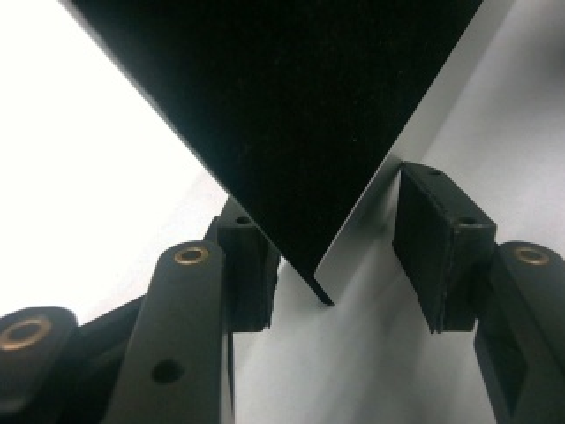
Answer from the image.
Query: From where this photo was taken, how far away is the spot at pixel column 419, row 209 in inches? Reply in plain English.
Result: The picture puts the spot at pixel column 419, row 209 at a depth of 3 inches.
Query: How far into the scene is the spot at pixel column 445, row 336, counting from the camera in inches? Reply in plain English.
Result: The z-distance from the camera to the spot at pixel column 445, row 336 is 4 inches.
Query: So which is further, the spot at pixel column 256, row 380 or the spot at pixel column 535, row 363? Reply in plain English.
Result: Checking the spot at pixel column 256, row 380 against the spot at pixel column 535, row 363, the farther from the camera turns out to be the spot at pixel column 256, row 380.
